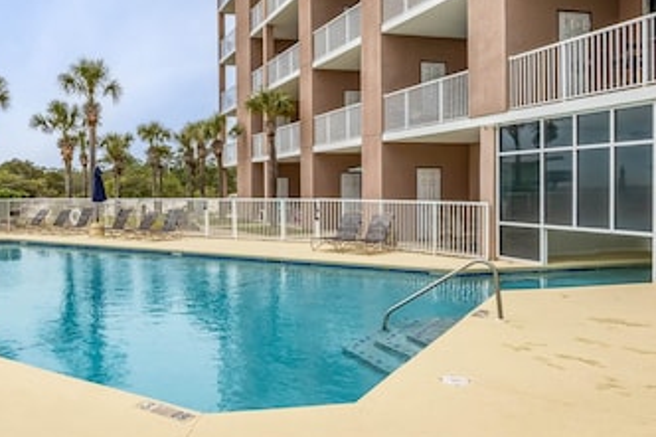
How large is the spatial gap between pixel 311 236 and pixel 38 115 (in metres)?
19.0

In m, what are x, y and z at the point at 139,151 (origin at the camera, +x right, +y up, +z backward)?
(-10.51, 3.74, -32.75)

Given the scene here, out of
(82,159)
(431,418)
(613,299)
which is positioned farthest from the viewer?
(82,159)

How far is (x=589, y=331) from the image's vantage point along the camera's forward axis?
23.8 feet

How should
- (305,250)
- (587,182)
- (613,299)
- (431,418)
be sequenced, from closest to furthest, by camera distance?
1. (431,418)
2. (613,299)
3. (587,182)
4. (305,250)

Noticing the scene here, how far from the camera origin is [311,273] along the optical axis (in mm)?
13271

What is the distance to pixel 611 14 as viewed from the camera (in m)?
13.9

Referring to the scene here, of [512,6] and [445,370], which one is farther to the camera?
[512,6]

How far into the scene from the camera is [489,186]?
1392 centimetres

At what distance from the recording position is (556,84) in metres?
12.4

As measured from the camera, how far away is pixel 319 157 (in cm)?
2209

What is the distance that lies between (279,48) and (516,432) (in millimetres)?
24899

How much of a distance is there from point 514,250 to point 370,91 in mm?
6607

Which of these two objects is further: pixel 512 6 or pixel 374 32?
pixel 374 32

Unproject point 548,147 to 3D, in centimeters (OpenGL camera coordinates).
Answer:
(407, 138, -1239)

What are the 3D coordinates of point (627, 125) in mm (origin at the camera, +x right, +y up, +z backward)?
(4750, 1538, -10791)

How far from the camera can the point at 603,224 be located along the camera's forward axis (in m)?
11.3

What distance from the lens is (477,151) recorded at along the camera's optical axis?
1875 centimetres

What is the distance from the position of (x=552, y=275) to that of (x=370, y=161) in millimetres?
6654

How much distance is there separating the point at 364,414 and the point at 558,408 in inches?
55.9

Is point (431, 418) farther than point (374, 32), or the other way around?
point (374, 32)

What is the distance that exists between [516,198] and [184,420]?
408 inches

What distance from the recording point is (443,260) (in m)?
13.8
